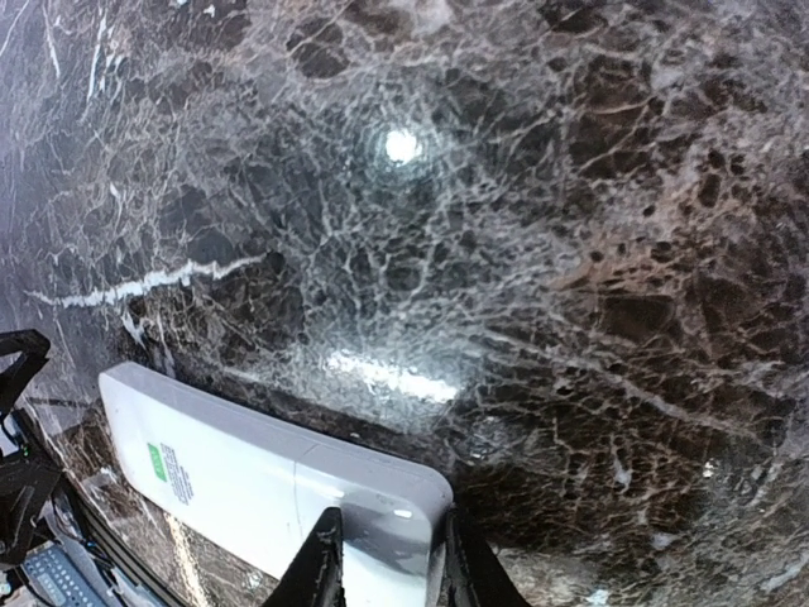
* **the green label seen at (153, 449) lateral displacement from the gripper axis (millimeters; use signs: + is right):** -83
* **forward reach from the gripper tips to the green label seen at (153, 449) (millimeters):** 32
